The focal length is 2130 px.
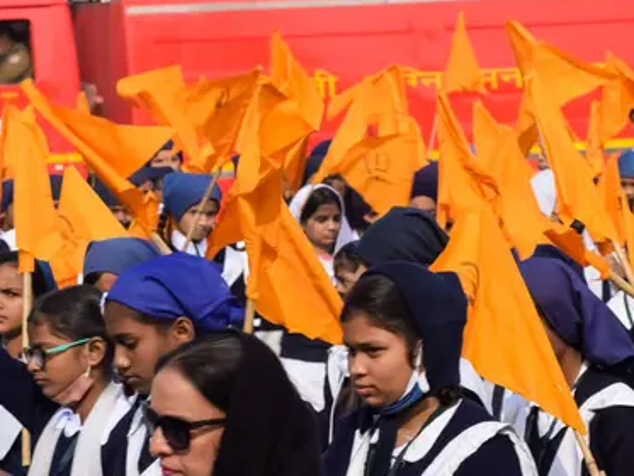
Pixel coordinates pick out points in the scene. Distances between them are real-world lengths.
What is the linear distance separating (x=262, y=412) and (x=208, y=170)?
6.31 m

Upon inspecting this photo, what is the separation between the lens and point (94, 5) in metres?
14.3

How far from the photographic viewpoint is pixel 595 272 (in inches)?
320

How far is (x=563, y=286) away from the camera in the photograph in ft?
15.9

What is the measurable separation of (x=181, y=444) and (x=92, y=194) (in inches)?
163

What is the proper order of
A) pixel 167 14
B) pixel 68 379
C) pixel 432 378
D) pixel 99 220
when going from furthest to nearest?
pixel 167 14, pixel 99 220, pixel 68 379, pixel 432 378

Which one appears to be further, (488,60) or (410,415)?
(488,60)

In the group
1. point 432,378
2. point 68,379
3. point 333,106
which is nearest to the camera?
point 432,378

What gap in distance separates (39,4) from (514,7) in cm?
318

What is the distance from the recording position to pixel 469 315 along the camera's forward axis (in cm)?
493

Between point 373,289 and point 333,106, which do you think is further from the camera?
point 333,106

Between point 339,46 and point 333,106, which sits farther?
point 339,46

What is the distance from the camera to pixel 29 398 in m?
5.08

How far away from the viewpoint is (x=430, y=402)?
13.4ft

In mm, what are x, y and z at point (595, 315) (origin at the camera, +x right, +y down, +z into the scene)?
(628, 174, 4827)

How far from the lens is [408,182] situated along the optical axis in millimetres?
10061

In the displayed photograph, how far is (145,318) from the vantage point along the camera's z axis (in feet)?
14.4

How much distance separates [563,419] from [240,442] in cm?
148

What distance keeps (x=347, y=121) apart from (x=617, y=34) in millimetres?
4456

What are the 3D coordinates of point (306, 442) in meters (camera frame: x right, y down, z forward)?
(-0.01, 0.30, 3.12)

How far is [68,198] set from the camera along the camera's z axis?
7.19m

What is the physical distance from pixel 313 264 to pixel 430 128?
7886 mm

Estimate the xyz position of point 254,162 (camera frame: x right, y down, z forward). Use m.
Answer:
(-0.19, -0.23, 6.45)
